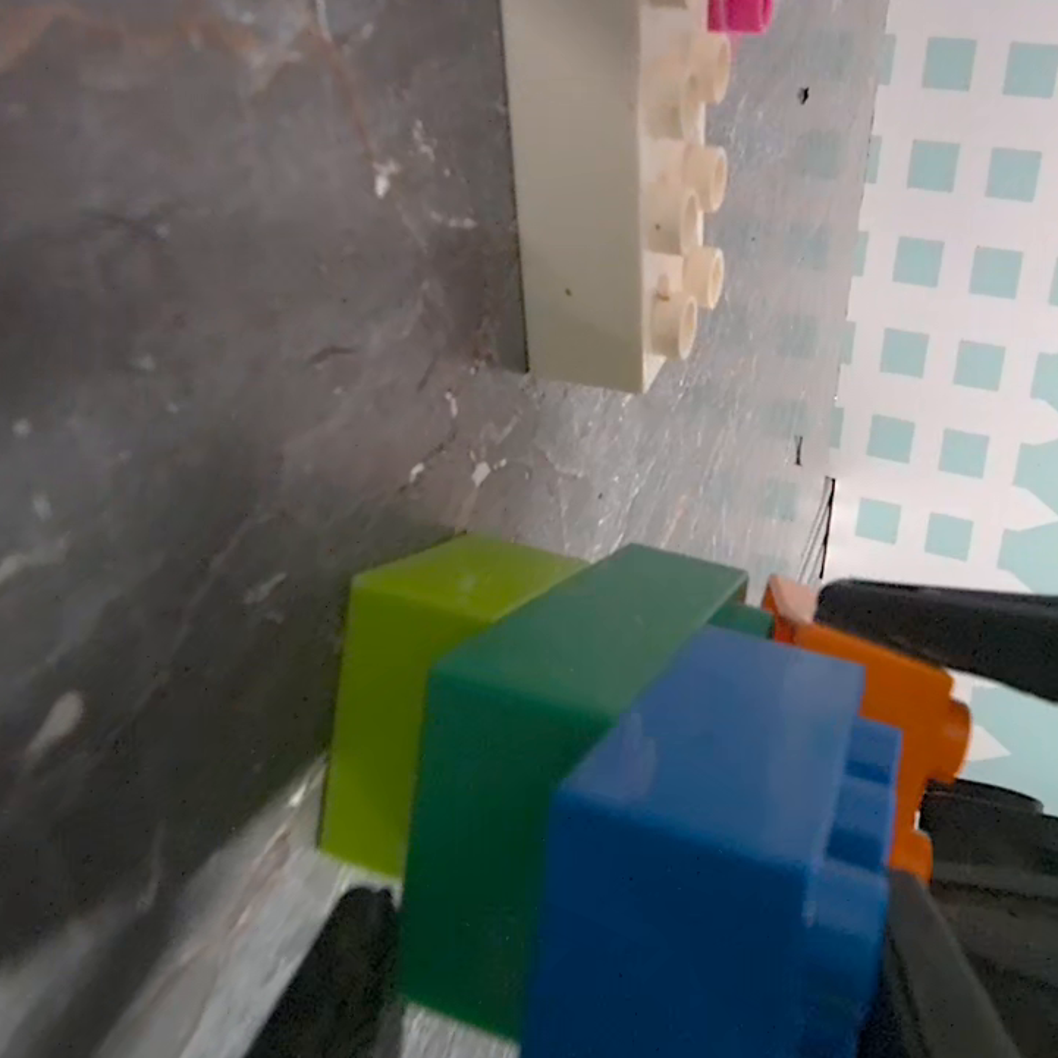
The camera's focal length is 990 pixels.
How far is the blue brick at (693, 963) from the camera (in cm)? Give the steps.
Physical span ≈ 2.9 cm
Edges: (538, 944), (874, 987)
Apparent span = √((874 - 538)² + (987 - 944)²) = 339 px
Depth = focal length · physical span / apparent span = 990 · 2.9 / 339 = 8.5 cm
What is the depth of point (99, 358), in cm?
7.4
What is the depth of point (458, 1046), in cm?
17.2
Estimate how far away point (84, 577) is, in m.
0.076
